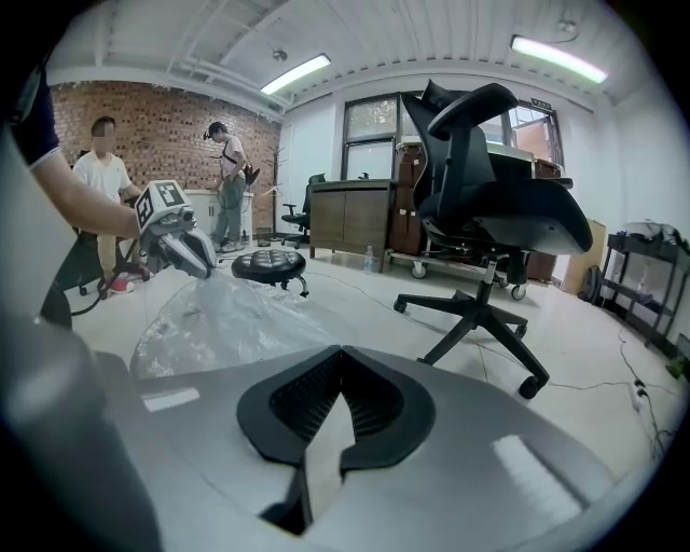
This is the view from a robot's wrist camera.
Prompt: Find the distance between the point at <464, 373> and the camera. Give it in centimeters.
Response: About 39.1 centimeters.

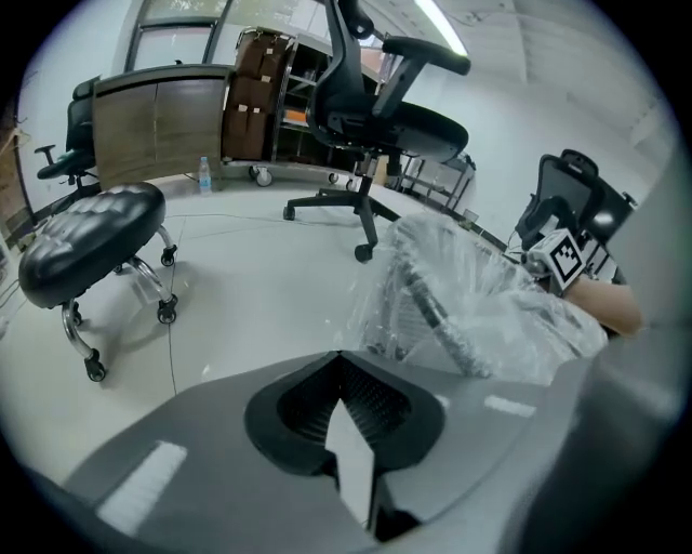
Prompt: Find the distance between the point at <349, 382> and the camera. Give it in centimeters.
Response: About 9.4 centimeters.

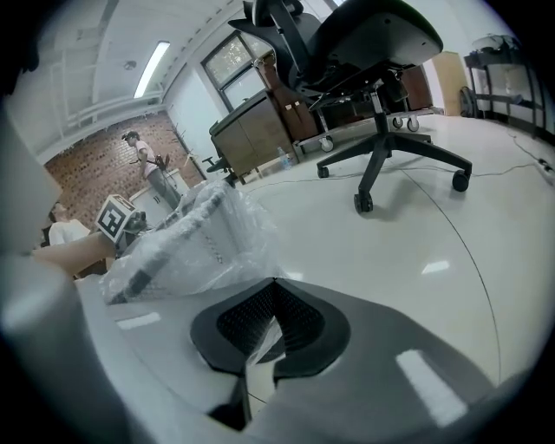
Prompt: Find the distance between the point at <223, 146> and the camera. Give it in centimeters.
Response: About 133.3 centimeters.

